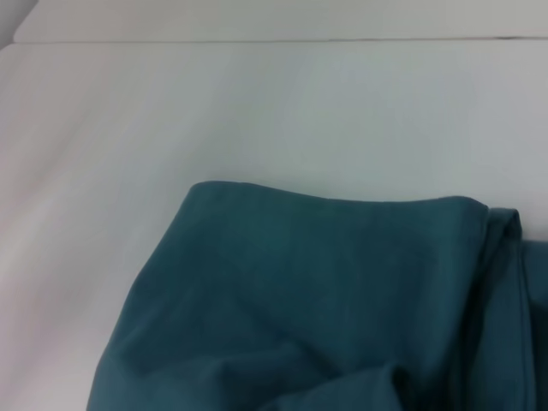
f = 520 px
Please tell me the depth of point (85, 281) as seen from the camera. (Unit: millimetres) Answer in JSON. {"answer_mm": 425}
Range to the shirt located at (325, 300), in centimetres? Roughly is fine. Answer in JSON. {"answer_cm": 29}
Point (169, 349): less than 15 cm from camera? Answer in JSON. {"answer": false}
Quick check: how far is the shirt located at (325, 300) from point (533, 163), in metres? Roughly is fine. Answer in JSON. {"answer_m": 0.15}
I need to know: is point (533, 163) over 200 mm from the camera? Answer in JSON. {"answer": true}
